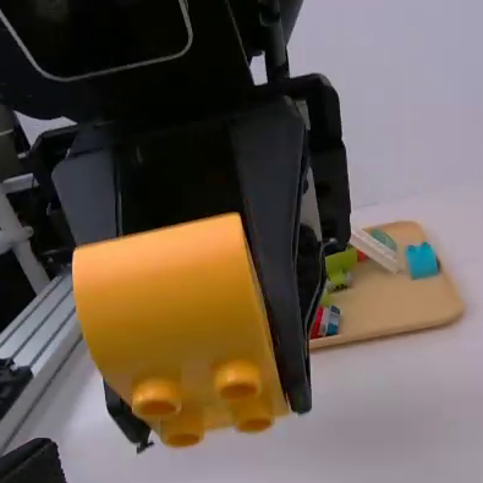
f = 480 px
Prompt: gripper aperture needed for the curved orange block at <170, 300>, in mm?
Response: 34 millimeters.

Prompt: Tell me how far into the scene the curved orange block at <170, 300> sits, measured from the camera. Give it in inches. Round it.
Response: 3 inches.

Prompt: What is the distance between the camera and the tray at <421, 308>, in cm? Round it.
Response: 53 centimeters.

